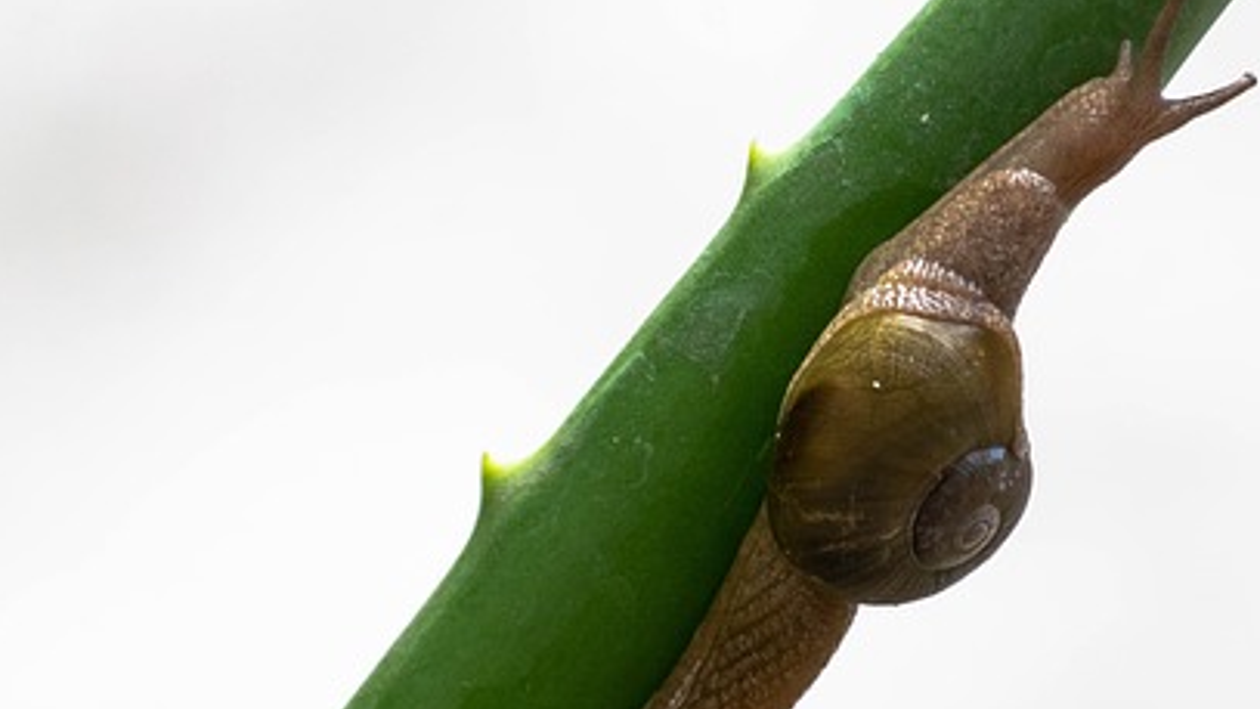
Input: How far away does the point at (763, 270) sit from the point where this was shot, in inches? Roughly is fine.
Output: About 6 in.
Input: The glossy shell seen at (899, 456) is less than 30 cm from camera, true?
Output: Yes.
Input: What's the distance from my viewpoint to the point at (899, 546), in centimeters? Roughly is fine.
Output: About 15 cm.
